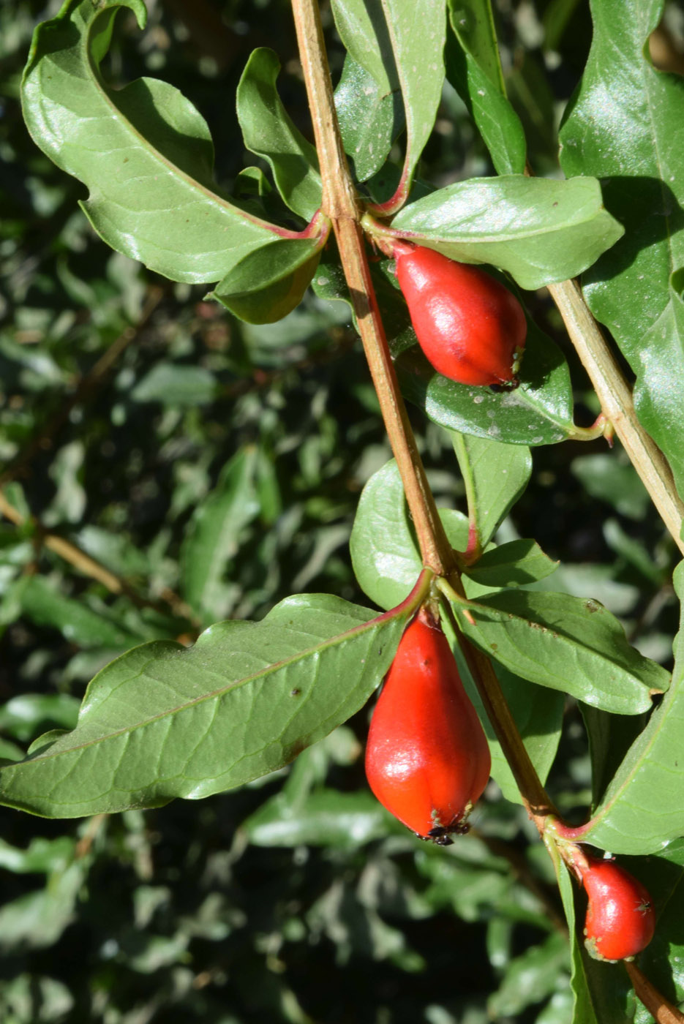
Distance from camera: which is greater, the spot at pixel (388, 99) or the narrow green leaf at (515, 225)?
The spot at pixel (388, 99)
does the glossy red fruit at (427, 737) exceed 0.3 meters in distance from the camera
No
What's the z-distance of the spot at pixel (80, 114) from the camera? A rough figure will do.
0.22 meters
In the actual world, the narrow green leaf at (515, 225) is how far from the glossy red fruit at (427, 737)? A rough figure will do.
0.07 meters
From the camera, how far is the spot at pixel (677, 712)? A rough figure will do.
0.20 meters
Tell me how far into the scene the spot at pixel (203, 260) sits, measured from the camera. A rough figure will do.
0.22 meters
